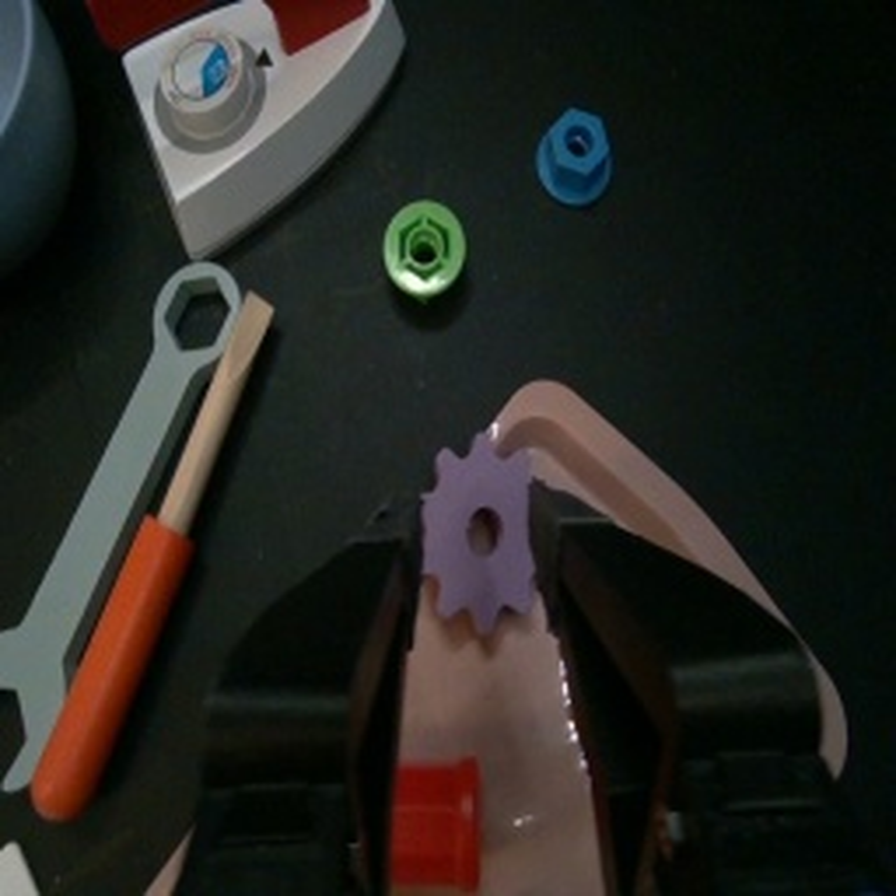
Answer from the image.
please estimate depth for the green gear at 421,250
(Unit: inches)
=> 9.1 inches
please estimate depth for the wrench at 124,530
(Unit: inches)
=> 7.8 inches
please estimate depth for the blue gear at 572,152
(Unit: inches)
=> 9.8 inches
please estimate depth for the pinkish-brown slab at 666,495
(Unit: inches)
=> 8.1 inches
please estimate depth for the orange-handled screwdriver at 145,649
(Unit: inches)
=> 7.4 inches
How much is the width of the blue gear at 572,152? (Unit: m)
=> 0.032 meters
